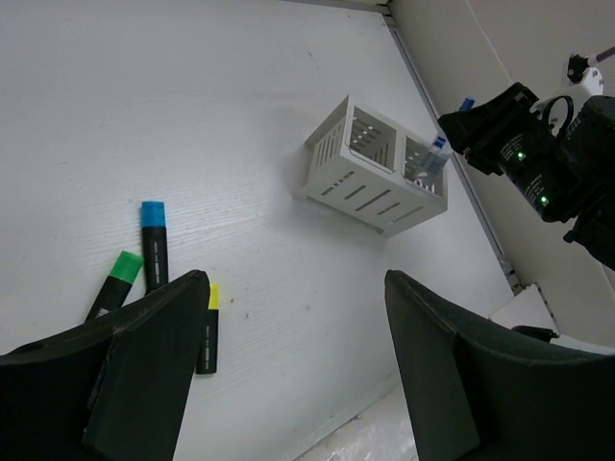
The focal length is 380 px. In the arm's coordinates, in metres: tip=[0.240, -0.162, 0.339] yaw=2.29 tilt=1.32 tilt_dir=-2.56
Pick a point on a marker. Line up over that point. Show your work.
Marker: pixel (113, 292)
Spot straight below the gripper: (162, 351)
Gap right in the image ≈ -0.060 m
Gap up in the image ≈ 0.056 m
Image right, in the arm's axes = (cos(yaw), sin(yaw)) = (cos(2.29), sin(2.29)) = (-0.659, 0.752)
Image up, in the arm's axes = (-sin(yaw), cos(yaw)) = (-0.752, -0.659)
Move = gap right * image right + gap up * image up = -0.060 * (-0.659, 0.752) + 0.056 * (-0.752, -0.659) = (-0.003, -0.082) m
Goal = tip + move = (0.240, -0.162) + (-0.003, -0.082) = (0.237, -0.244) m
Distance to move = sqrt((-0.003)^2 + (-0.082)^2) = 0.082 m
Lined up already (within 0.02 m)? 0.082 >= 0.02, so no
